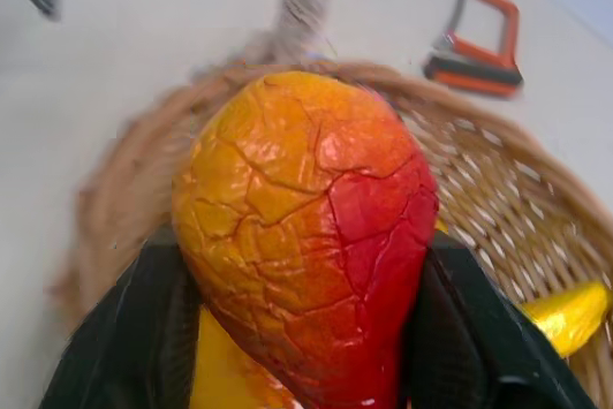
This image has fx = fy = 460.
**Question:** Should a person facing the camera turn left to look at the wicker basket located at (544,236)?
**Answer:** yes

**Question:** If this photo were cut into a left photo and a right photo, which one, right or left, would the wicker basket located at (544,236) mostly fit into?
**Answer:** right

